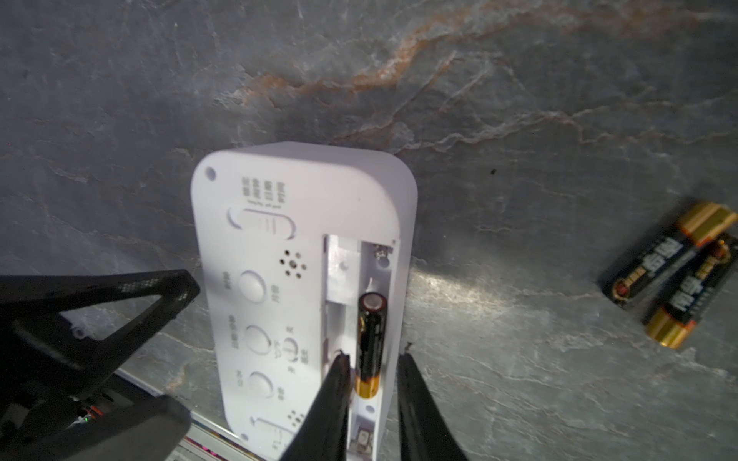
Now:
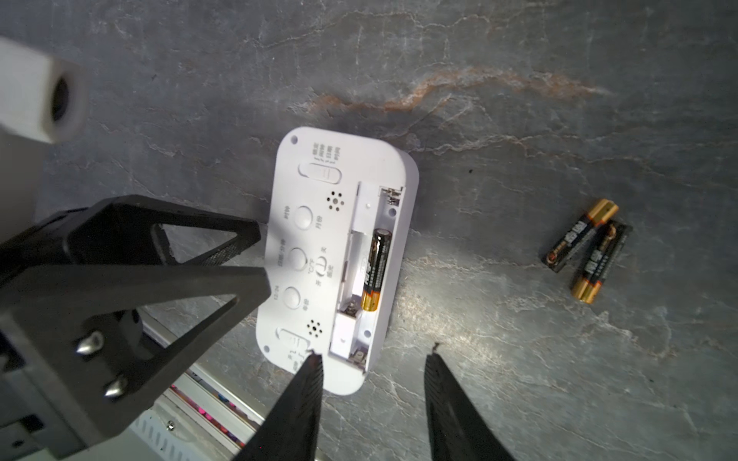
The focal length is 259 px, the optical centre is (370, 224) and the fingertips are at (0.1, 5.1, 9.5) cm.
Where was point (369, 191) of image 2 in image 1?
[343, 247]
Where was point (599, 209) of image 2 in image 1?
[702, 220]
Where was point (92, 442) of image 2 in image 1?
out of view
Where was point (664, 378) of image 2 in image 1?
out of view
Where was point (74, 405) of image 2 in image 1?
out of view
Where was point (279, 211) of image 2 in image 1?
[216, 278]
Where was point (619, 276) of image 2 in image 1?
[720, 305]
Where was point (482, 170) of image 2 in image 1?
[510, 169]
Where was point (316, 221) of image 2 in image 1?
[271, 293]
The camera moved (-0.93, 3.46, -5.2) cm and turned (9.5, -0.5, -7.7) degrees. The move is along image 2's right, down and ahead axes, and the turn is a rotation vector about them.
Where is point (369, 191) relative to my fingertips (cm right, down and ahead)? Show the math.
Match in image 1: (343, 247)
Lens distortion: small
Without the rotation = (343, 247) rotated by (-9.5, 0.5, 7.7) degrees = (339, 287)
Disparity in y = 287 − 191 = 96 px
Pixels from centre = 287 − 224 = 63 px
Depth = (focal length × move down − pixels from centre × move ahead) ÷ disparity = (259 × 3.46 − 63 × (-5.2)) ÷ 96 = (896.14 − (-327.6)) ÷ 96 = 1223.74 ÷ 96 = 12.7 cm
Right of the camera = (x − centre x) × depth ÷ focal length = (369 − 370) × 12.7 ÷ 259 = 0.0 cm
Down from the camera = (y − centre y) × depth ÷ focal length = (191 − 224) × 12.7 ÷ 259 = -1.6 cm
Offset = (right, down, depth) − fingertips = (0.0, -1.6, 12.7) − (0.1, 5.1, 9.5) = (-0.1, -6.7, 3.2) cm
Between the fingers? no
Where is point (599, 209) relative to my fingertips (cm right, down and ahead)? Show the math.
Match in image 1: (702, 220)
Lens distortion: small
Without the rotation = (702, 220) rotated by (-9.5, 0.5, 7.7) degrees = (711, 310)
Disparity in x = 711 − 599 = 112 px
Pixels from centre = 711 − 370 = 341 px
Depth = (focal length × move right − pixels from centre × move ahead) ÷ disparity = (259 × (-0.93) − 341 × (-5.2)) ÷ 112 = (-240.87 − (-1773.2)) ÷ 112 = 1532.33 ÷ 112 = 13.7 cm
Right of the camera = (x − centre x) × depth ÷ focal length = (599 − 370) × 13.7 ÷ 259 = 12.1 cm
Down from the camera = (y − centre y) × depth ÷ focal length = (209 − 224) × 13.7 ÷ 259 = -0.8 cm
Offset = (right, down, depth) − fingertips = (12.1, -0.8, 13.7) − (0.1, 5.1, 9.5) = (12.0, -5.9, 4.2) cm
Between the fingers? no
